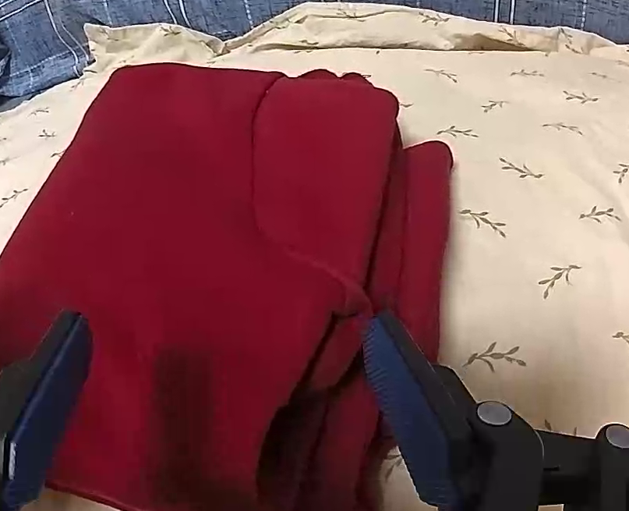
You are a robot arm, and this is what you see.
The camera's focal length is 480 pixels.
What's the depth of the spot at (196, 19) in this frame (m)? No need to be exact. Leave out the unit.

0.40

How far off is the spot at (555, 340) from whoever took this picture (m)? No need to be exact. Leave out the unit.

0.19

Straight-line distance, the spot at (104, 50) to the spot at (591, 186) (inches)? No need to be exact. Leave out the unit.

17

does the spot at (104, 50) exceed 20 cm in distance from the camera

Yes

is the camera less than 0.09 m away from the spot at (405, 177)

No

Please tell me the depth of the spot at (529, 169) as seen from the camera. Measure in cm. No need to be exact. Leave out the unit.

26

